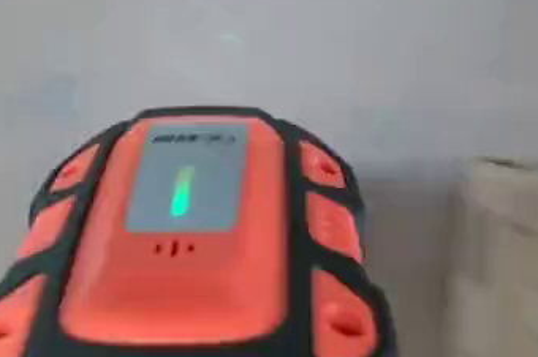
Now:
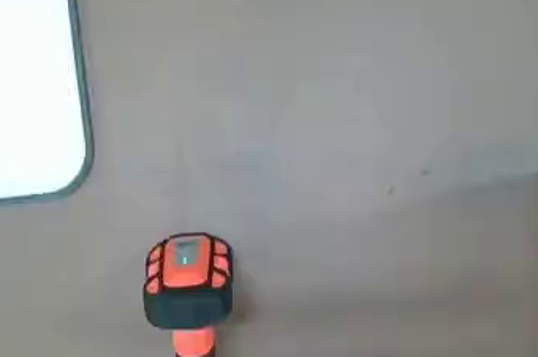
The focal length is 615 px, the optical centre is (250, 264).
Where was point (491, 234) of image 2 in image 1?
[376, 235]
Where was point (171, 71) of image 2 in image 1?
out of view
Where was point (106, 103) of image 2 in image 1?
out of view
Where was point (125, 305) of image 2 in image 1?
out of view
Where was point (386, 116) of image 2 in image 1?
[252, 49]
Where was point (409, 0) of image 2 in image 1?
out of view
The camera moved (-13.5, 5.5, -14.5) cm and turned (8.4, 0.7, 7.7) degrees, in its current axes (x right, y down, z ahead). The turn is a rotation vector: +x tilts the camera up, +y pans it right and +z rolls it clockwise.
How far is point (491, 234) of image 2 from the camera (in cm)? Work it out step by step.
Same point in image 1: (376, 235)
Lens distortion: small
With the camera's turn undone = (376, 235) rotated by (-8.4, -0.7, -7.7) degrees = (369, 309)
Disparity in x = 369 − 491 = -122 px
Pixels from centre = 369 − 250 = 119 px
Depth = (focal length × move right − pixels from centre × move ahead) ÷ disparity = (615 × (-13.5) − 119 × (-14.5)) ÷ (-122) = (-8302.5 − (-1725.5)) ÷ (-122) = -6577 ÷ (-122) = 53.9 cm
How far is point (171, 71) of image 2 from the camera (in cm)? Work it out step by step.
Same point in image 1: out of view, so can't triangulate
Depth by eye ≈ 53.4 cm
